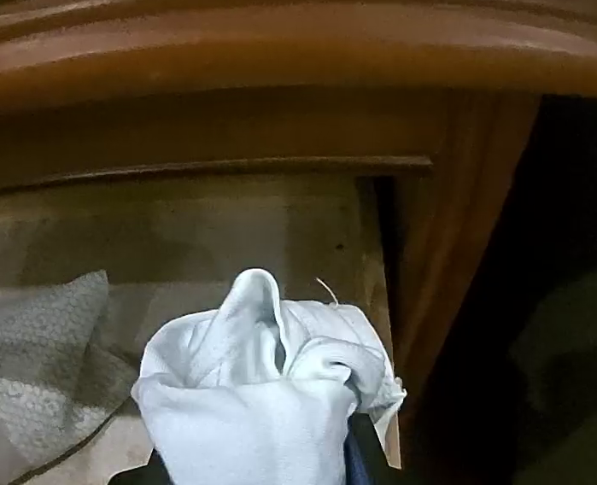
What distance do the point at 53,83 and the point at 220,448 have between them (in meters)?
0.082

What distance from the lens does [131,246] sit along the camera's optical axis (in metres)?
0.319

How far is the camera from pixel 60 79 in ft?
0.330

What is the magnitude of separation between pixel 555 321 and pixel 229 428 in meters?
0.297

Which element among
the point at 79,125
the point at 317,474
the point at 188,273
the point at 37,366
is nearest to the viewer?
the point at 317,474

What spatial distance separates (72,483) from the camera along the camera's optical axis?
233 millimetres

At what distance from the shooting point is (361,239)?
0.237 metres

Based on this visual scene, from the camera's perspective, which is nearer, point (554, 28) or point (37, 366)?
point (554, 28)

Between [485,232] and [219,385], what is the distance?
0.136m

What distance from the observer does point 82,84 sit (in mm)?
102

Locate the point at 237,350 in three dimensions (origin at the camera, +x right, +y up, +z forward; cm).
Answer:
(-1.2, -2.1, 9.9)

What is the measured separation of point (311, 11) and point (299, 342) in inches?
2.62

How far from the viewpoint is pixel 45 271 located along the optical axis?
0.310 m

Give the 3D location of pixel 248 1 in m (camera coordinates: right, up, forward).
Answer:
(-0.009, 0.047, 0.095)

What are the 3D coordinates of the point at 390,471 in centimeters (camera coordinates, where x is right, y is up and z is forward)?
(1.7, -4.1, 8.7)

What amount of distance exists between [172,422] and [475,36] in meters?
0.094

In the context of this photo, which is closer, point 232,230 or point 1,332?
point 1,332

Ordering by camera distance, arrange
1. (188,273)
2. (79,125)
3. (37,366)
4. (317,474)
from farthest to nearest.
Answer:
(188,273)
(37,366)
(79,125)
(317,474)

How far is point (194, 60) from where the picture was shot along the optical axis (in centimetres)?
10.0

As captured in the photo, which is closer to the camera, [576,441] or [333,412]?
[333,412]

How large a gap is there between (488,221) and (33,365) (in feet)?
0.730

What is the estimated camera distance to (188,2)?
94 millimetres

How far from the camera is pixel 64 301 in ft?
0.832
